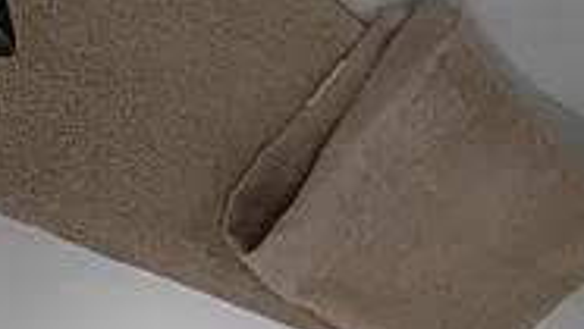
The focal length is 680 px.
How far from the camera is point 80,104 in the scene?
0.285 metres

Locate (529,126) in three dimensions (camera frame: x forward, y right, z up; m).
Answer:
(0.379, 0.130, 0.020)

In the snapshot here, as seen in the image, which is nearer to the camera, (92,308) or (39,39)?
(39,39)

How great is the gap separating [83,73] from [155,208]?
0.241 feet

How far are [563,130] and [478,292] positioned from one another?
114mm

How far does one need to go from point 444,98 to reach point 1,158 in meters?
0.215

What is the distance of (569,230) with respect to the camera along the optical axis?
0.430 metres

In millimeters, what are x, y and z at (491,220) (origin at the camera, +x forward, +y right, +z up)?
(410, 120, -35)

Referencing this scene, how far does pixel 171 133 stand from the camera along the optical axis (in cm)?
30.5

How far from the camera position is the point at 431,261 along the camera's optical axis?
0.411 m

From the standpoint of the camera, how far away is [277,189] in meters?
0.340

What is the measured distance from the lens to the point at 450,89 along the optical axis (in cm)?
35.4

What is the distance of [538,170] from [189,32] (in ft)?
0.736

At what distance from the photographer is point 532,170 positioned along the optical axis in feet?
1.305

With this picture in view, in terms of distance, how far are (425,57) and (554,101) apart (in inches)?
4.28

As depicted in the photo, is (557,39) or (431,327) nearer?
(557,39)

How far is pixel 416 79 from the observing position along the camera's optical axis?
0.336 meters

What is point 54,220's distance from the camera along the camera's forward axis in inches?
12.04

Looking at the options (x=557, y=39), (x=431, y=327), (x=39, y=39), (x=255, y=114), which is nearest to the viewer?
(x=39, y=39)

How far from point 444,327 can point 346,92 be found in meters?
0.187

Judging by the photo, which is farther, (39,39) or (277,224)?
(277,224)

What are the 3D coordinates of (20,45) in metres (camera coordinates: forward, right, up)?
(0.267, -0.105, 0.046)

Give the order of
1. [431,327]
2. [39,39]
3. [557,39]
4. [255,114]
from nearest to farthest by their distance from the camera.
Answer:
[39,39] → [255,114] → [557,39] → [431,327]
